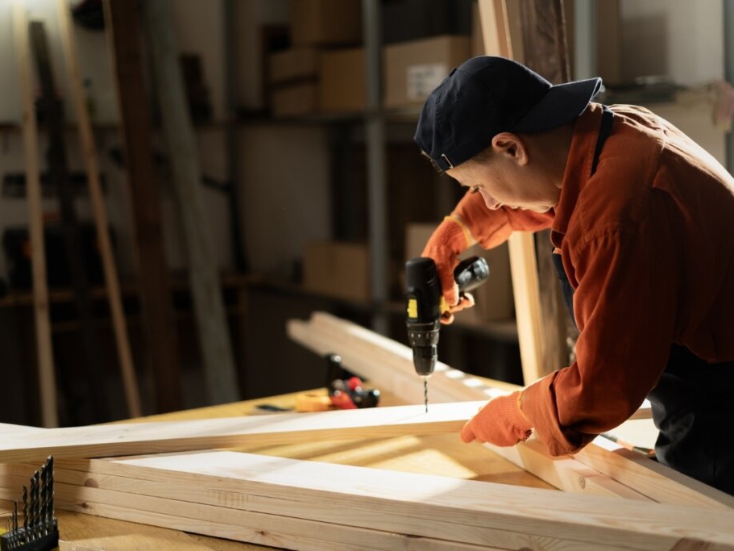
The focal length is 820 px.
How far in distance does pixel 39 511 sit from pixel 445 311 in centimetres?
105

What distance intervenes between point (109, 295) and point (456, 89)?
3310 mm

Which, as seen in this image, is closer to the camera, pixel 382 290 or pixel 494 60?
pixel 494 60

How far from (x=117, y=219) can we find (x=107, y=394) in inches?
40.1

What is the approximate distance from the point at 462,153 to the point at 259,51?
4111 mm

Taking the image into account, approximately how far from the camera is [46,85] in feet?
14.4

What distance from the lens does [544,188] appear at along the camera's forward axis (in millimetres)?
1494

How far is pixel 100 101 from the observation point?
4.74 metres

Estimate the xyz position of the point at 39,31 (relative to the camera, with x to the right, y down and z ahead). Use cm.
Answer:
(-175, -130, 446)

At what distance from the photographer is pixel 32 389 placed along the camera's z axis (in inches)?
176

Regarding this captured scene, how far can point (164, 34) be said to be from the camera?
444 centimetres

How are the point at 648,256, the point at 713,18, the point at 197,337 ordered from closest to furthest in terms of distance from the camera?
the point at 648,256 < the point at 713,18 < the point at 197,337

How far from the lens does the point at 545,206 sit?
1.55m

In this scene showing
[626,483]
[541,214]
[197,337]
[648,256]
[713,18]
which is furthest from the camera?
[197,337]

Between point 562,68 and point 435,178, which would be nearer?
point 562,68

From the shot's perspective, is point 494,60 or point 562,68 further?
point 562,68

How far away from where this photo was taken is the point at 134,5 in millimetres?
4111

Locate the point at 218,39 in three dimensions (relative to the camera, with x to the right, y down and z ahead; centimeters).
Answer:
(-93, -148, 521)

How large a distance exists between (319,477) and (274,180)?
4035 millimetres

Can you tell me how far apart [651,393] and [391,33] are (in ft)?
12.5

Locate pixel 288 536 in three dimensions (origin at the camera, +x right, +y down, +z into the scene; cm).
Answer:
(-14, 47, 150)

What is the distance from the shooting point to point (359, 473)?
1569mm

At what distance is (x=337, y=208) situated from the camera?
552 cm
